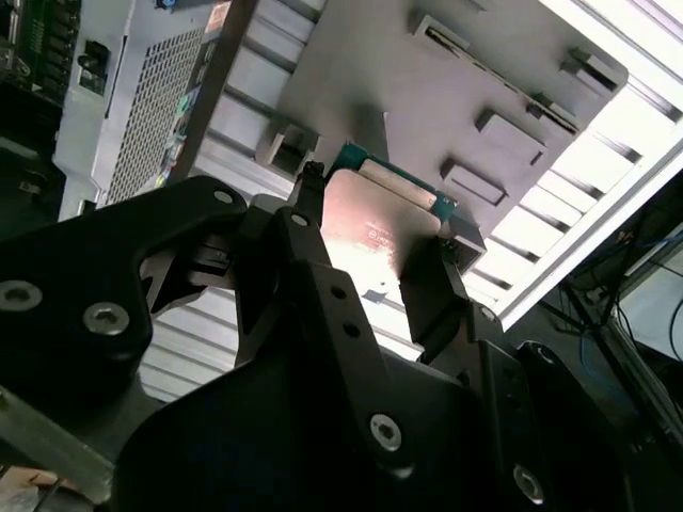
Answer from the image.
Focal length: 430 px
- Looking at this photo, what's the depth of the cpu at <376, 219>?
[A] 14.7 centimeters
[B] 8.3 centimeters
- A
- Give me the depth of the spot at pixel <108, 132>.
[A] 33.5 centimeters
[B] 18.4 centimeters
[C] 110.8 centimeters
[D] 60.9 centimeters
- B
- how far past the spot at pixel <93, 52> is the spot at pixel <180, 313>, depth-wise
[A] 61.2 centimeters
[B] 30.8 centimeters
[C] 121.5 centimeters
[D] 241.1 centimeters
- B
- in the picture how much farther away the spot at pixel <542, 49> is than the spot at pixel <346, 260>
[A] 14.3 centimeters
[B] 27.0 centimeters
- A
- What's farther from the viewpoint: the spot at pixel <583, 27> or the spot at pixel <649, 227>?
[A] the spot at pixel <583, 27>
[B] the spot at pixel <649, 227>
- B
